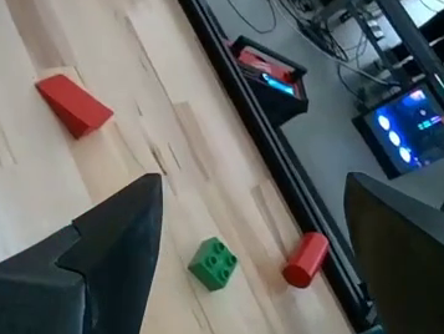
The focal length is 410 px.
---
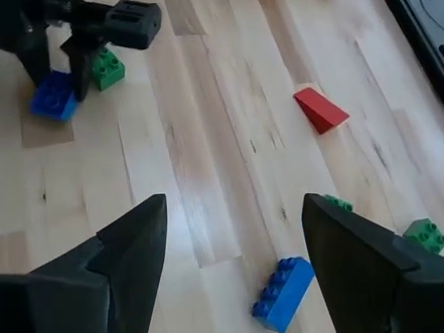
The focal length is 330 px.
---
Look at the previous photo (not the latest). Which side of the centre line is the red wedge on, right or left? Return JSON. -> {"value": "left"}
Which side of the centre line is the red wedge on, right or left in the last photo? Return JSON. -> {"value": "right"}
